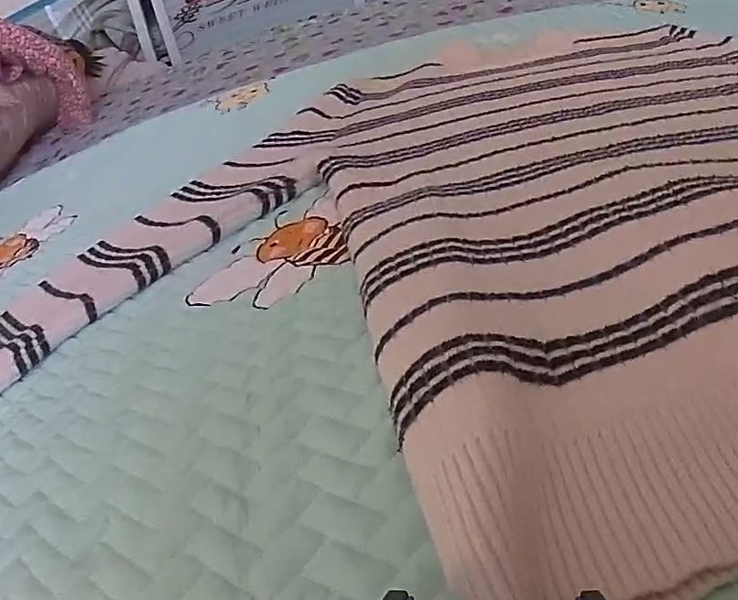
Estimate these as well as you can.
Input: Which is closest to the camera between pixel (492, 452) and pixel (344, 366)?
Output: Pixel (492, 452) is closer to the camera.
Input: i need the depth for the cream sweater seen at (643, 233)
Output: About 27.3 cm from the camera.
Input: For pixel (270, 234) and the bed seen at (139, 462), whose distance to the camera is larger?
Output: Pixel (270, 234) lies farther out.
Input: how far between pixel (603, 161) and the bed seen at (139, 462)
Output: I get 27.4 cm.
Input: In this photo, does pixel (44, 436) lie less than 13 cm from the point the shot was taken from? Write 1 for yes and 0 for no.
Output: 0
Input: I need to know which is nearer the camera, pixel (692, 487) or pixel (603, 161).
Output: The closer one is pixel (692, 487).
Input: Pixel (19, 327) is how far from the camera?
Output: The camera is 42.9 cm from pixel (19, 327).
